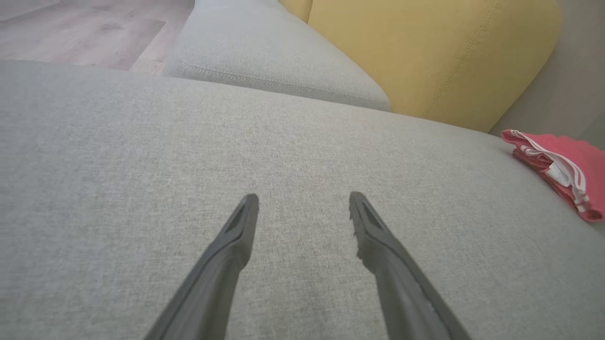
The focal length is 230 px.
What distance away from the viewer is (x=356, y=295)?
13.2 cm

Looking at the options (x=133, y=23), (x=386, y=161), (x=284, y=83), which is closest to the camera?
(x=386, y=161)

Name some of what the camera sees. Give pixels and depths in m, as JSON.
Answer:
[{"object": "mustard-yellow cushion", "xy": [426, 52], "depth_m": 0.578}]

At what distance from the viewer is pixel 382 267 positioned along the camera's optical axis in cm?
7.3

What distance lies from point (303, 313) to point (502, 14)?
0.69 metres

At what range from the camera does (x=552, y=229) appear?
243 millimetres

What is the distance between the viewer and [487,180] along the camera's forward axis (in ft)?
0.92

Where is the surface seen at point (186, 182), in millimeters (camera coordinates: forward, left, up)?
(156, 78, -2)

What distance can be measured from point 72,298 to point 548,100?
902 mm

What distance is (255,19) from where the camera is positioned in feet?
2.48

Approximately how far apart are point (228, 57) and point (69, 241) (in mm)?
455

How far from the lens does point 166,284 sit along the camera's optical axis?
11.0cm

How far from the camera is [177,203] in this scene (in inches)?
5.61

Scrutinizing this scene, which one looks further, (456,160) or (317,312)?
(456,160)

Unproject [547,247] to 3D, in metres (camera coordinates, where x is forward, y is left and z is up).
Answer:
(0.216, -0.243, -0.067)

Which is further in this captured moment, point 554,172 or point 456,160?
point 554,172

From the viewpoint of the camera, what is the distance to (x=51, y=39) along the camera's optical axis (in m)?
1.07

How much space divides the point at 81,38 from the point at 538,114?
1.98 metres
